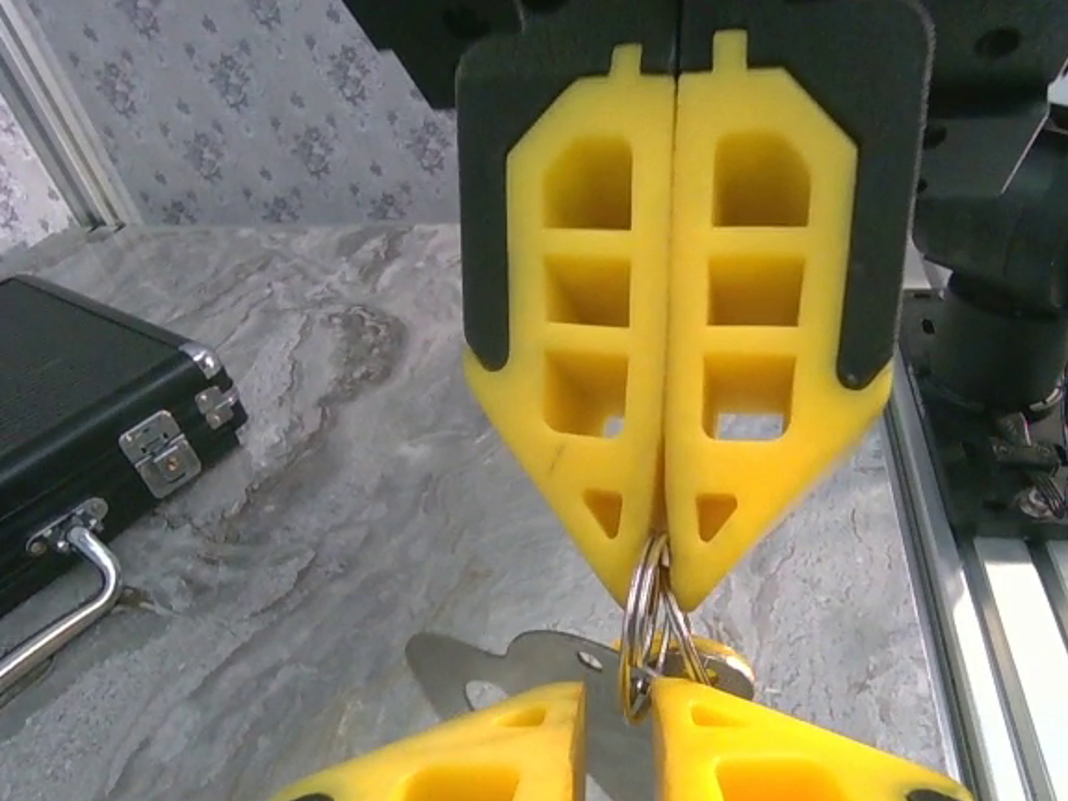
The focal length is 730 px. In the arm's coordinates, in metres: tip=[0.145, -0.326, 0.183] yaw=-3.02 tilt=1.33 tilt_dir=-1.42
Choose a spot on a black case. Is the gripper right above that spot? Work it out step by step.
Black case: pixel (117, 407)
Going straight down, the gripper lands: below the image
Gap right in the image ≈ -0.243 m
Gap up in the image ≈ 0.221 m
Image right, in the arm's axes = (cos(yaw), sin(yaw)) = (cos(-3.02), sin(-3.02)) = (-0.993, -0.121)
Image up, in the arm's axes = (-sin(yaw), cos(yaw)) = (0.121, -0.993)
Move = gap right × image right + gap up × image up = -0.243 × (-0.993, -0.121) + 0.221 × (0.121, -0.993) = (0.268, -0.190) m
Target = tip + move = (0.145, -0.326) + (0.268, -0.190) = (0.413, -0.516) m
Length of the move = √(0.268² + (-0.190)²) = 0.329 m
Lined up (within 0.02 m)? 0.329 ≥ 0.02, so no
